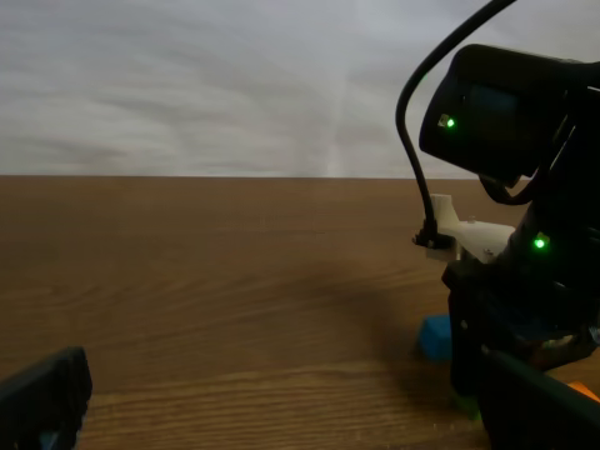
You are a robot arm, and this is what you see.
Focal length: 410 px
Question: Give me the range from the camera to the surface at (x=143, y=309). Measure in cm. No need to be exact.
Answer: 36

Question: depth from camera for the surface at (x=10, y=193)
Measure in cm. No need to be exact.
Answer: 51

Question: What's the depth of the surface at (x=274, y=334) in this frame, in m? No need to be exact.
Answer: 0.35

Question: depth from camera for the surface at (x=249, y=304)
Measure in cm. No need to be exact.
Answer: 38

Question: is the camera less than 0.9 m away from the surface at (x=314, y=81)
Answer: Yes

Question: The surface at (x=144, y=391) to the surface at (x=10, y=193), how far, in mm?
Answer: 385

